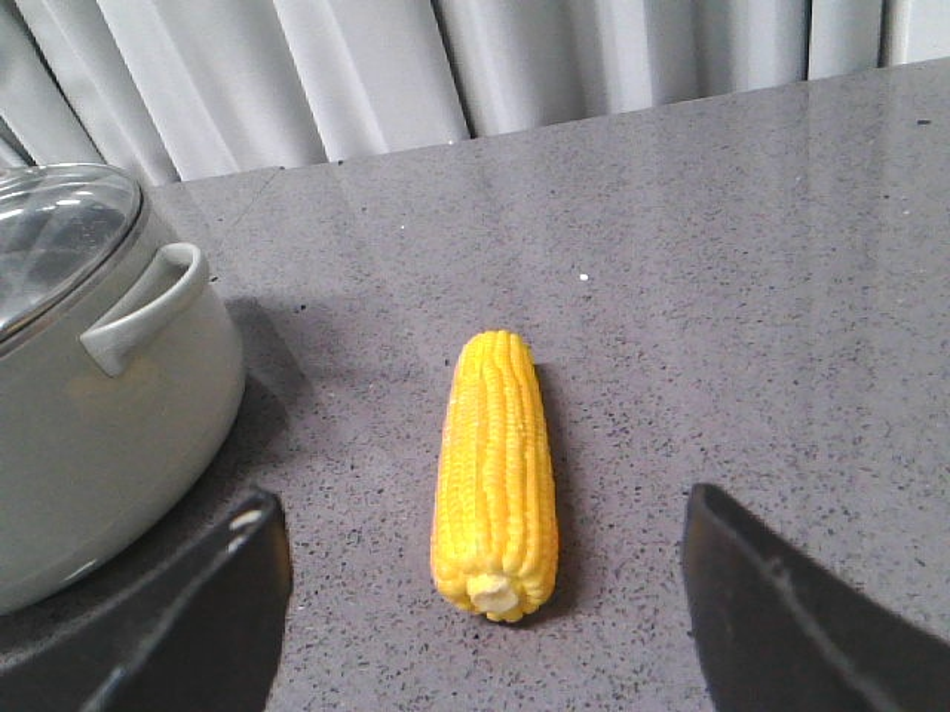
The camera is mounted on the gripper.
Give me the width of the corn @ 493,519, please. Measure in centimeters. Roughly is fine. roughly 5 centimeters
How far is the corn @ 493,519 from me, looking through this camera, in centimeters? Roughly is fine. The corn @ 493,519 sits about 28 centimeters away.
